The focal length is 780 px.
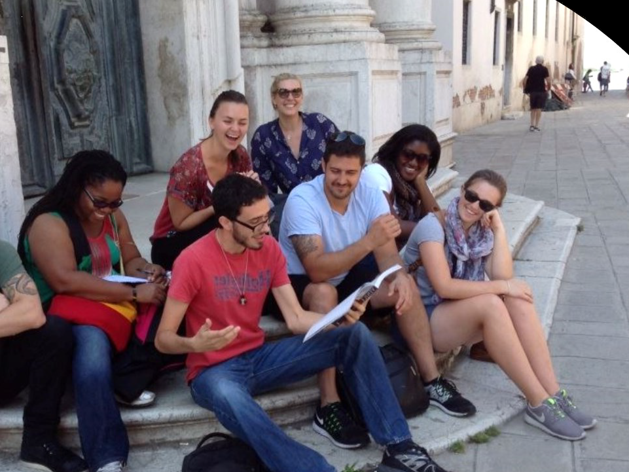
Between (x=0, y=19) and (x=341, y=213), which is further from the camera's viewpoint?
(x=0, y=19)

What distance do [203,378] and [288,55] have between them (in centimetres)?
477

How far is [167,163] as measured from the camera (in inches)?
286

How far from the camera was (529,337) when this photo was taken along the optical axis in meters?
4.03

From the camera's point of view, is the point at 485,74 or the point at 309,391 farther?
the point at 485,74

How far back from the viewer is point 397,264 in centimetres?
393

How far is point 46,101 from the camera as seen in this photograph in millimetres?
6159

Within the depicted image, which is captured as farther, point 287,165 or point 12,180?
point 287,165

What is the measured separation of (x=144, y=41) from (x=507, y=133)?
13.8 metres

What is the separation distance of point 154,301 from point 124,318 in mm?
159

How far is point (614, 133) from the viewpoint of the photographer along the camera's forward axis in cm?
1880

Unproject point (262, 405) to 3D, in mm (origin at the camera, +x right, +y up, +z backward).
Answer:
(-250, -813, -3715)

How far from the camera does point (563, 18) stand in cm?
3776

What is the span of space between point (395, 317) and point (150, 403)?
4.40 ft

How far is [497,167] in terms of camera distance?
13.0m

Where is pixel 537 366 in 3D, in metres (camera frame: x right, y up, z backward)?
(1.13, -0.67, -4.03)

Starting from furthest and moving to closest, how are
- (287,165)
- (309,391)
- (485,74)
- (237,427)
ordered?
(485,74)
(287,165)
(309,391)
(237,427)

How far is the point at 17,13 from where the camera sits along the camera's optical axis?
5851mm

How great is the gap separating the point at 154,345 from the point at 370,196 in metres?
1.38

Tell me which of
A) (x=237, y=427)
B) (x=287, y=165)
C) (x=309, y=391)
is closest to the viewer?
(x=237, y=427)

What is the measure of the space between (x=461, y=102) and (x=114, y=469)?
56.8 ft

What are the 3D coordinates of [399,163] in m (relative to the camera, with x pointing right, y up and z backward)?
(0.51, 0.43, -4.77)

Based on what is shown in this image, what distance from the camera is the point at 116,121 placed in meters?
6.88
